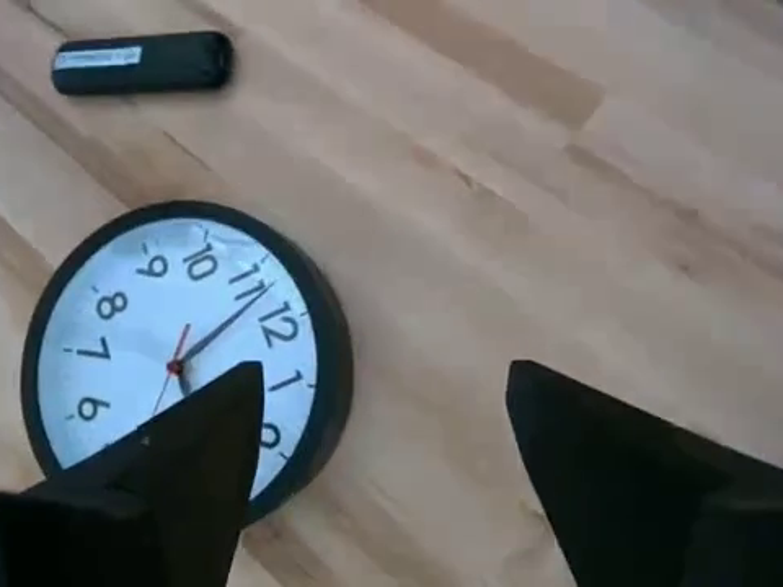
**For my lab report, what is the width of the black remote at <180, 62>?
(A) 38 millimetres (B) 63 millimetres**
(A)

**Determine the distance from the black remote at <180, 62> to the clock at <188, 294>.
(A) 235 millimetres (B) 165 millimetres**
(B)

